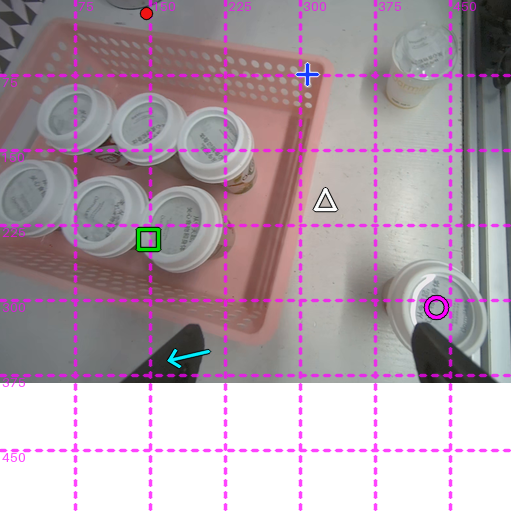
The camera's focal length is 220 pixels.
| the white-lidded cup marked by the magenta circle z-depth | 15 cm |
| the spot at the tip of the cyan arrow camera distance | 8 cm |
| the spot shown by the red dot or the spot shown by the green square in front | the spot shown by the green square |
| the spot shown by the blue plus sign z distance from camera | 24 cm |
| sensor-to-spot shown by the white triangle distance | 26 cm |
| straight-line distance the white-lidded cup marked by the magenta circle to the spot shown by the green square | 25 cm |
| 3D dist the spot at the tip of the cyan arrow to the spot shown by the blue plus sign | 25 cm |
